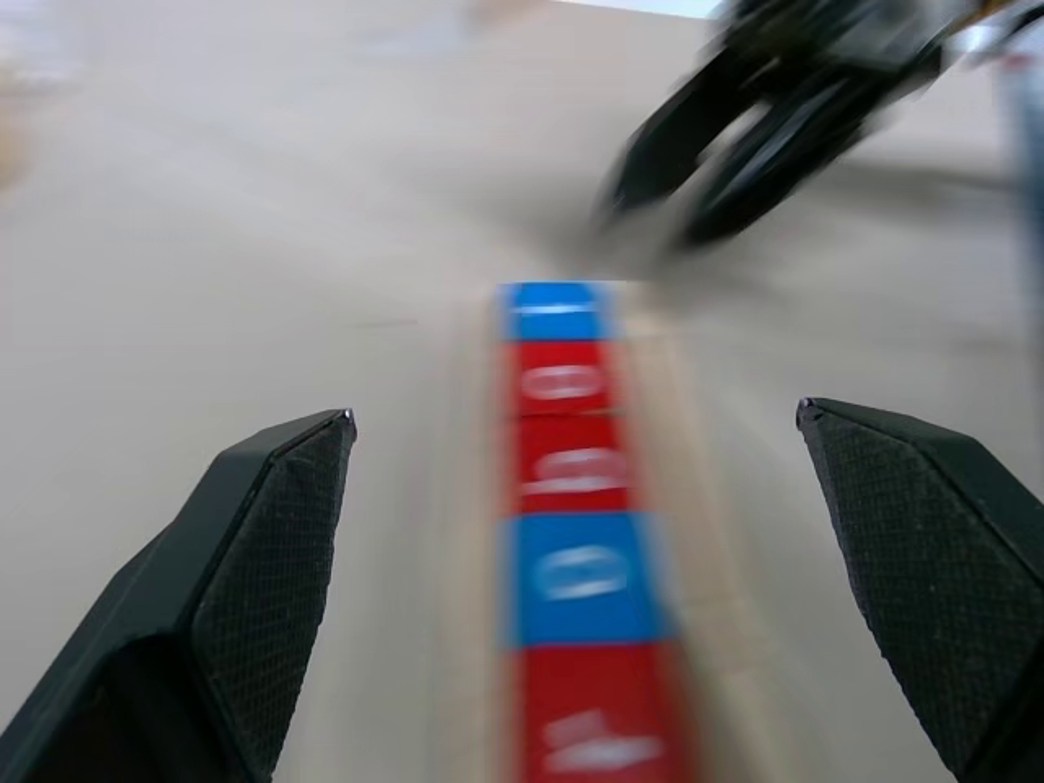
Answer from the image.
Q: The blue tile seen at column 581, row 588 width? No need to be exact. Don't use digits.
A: thirty-two millimetres
